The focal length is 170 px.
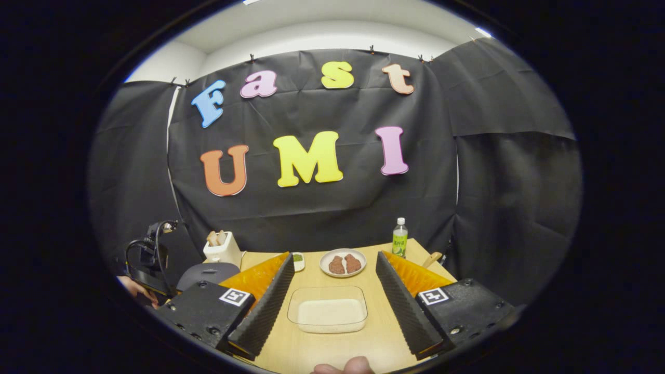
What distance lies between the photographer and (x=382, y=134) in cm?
86.0

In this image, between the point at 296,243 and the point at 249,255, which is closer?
the point at 249,255

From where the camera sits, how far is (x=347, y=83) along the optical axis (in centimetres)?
79.0

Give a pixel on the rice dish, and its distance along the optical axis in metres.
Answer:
[328, 314], 0.363 metres

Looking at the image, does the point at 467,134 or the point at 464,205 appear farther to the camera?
the point at 464,205

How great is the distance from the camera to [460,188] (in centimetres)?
86.3

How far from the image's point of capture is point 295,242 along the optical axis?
91.1 centimetres

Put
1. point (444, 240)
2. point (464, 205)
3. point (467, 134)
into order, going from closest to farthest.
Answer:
point (467, 134)
point (464, 205)
point (444, 240)

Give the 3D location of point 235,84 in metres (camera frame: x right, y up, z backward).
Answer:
(-0.597, 0.737, -0.681)

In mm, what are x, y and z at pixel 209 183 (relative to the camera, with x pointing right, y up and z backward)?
(-700, 50, -754)

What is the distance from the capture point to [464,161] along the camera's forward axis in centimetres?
79.9

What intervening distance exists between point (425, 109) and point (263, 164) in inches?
42.25

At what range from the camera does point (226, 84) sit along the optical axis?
66.2 cm

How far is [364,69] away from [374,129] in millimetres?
502

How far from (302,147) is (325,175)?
21.2 cm

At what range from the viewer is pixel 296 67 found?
0.72 metres

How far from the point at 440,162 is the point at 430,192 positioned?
224 millimetres

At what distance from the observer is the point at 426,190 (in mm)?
912
